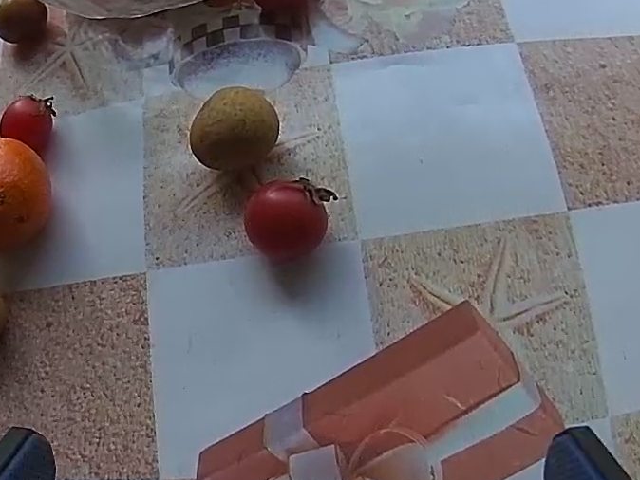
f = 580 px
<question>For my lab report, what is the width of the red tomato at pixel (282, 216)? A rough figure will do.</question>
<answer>0.02 metres or so.</answer>
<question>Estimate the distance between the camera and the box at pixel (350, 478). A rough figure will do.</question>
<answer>Somewhere near 0.15 metres.</answer>
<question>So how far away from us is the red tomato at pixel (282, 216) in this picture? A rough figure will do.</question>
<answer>0.16 metres or so.</answer>
